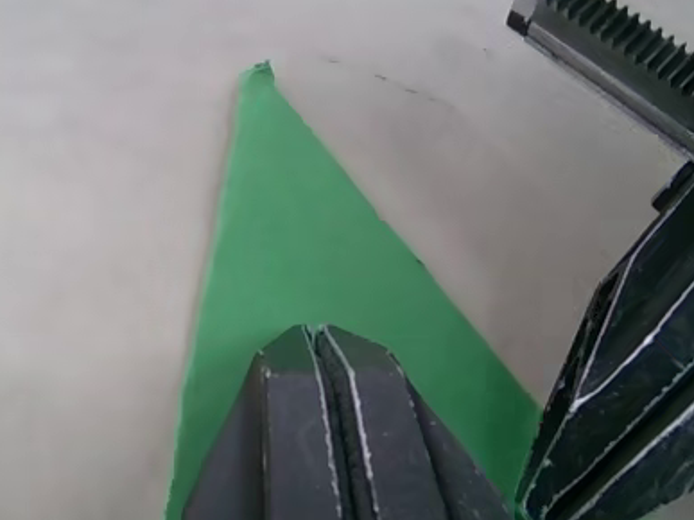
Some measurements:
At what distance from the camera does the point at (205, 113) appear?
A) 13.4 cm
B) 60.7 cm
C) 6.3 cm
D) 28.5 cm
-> A) 13.4 cm
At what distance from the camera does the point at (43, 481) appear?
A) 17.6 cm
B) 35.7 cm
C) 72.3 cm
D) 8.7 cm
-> D) 8.7 cm
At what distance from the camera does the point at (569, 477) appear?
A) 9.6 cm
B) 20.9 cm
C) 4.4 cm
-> A) 9.6 cm
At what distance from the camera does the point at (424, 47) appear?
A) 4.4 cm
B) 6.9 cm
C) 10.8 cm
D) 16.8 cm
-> D) 16.8 cm
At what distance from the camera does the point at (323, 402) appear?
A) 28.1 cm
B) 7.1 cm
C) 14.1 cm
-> B) 7.1 cm
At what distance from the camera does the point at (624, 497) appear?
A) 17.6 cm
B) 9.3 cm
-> B) 9.3 cm
